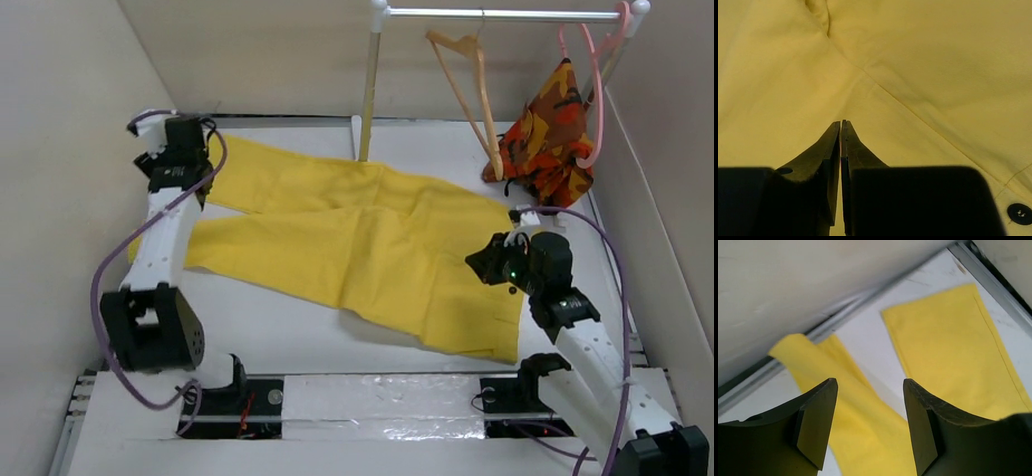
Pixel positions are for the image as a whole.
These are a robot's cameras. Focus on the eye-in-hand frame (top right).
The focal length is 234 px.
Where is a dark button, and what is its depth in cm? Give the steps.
Pixel: (1019, 213)
Edges: (1016, 223), (1025, 205)
Size in pixels = √((1025 − 1016)² + (223 − 205)²) = 20 px
Real size ≈ 1.6 cm
Depth = focal length × real size ÷ size in pixels = 234 × 1.6 ÷ 20 = 18.7 cm
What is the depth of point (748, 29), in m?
0.280
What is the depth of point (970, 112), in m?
0.222
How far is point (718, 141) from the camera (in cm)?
30.9
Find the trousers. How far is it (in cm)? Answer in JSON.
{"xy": [913, 23], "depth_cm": 26.1}
